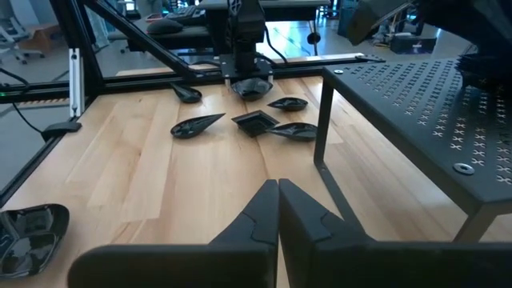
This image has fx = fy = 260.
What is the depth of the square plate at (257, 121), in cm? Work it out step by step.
True size: about 6.2 cm
Edge pixels: (240, 128), (273, 117)
Size in pixels = sqrt((273 - 240)^2 + (128 - 117)^2) = 35 px
Distance from the camera = focal length * true size / size in pixels = 260 * 6.2 / 35 = 46.1 cm
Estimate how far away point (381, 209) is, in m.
0.30
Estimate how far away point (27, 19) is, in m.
3.90
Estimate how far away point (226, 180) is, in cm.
34.6
